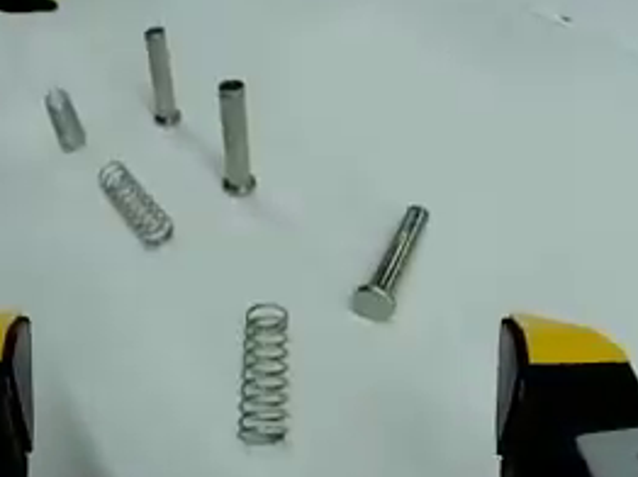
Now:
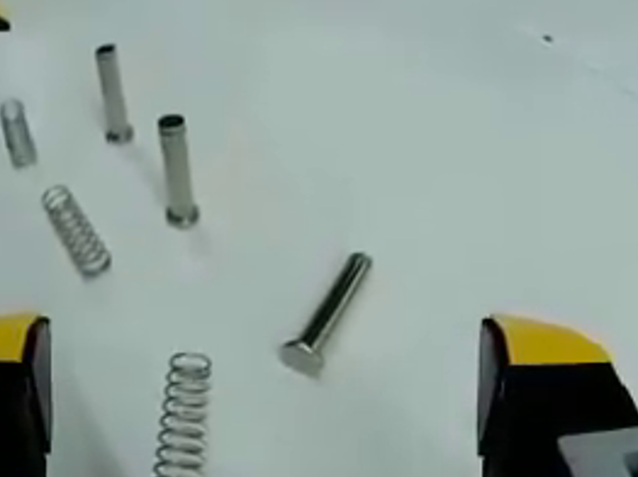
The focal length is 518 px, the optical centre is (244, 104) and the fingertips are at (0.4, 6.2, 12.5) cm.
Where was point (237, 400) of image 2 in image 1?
[315, 350]
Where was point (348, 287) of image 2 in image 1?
[408, 237]
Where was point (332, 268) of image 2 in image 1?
[392, 220]
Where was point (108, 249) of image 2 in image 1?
[170, 218]
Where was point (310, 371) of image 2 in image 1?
[381, 316]
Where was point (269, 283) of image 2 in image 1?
[331, 239]
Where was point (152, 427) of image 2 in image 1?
[232, 381]
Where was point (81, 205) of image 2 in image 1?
[139, 179]
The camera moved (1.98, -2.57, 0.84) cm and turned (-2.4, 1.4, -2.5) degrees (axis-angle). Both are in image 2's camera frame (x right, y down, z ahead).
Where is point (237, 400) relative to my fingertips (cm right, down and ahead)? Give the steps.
Same point in image 1: (315, 350)
Lens distortion: too large to triangulate
Estimated depth ≈ 16.7 cm
Right of the camera ≈ -0.3 cm
Down from the camera ≈ 10.8 cm
Offset = (right, down, depth) − fingertips = (-0.3, 10.8, 16.7) − (0.4, 6.2, 12.5) = (-0.7, 4.6, 4.2) cm
Would the fingertips close on that exact spot? no
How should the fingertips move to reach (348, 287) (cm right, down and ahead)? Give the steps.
Same point in image 1: (408, 237)
Lens distortion: small
With the camera's turn undone = (408, 237) rotated by (2.4, -1.4, 2.5) degrees = (387, 220)
Disparity in y = 220 − 287 = -67 px
Pixels from centre = 220 − 104 = 116 px
Depth = (focal length × move down − pixels from centre × move ahead) ÷ disparity = (518 × (-2.57) − 116 × 0.84) ÷ (-67) = (-1331.26 − 97.44) ÷ (-67) = -1428.7 ÷ (-67) = 21.3 cm
Right of the camera ≈ 4.5 cm
Down from the camera ≈ 8.0 cm
Offset = (right, down, depth) − fingertips = (4.5, 8.0, 21.3) − (0.4, 6.2, 12.5) = (4.1, 1.8, 8.8) cm
Would the fingertips close on that exact spot? no
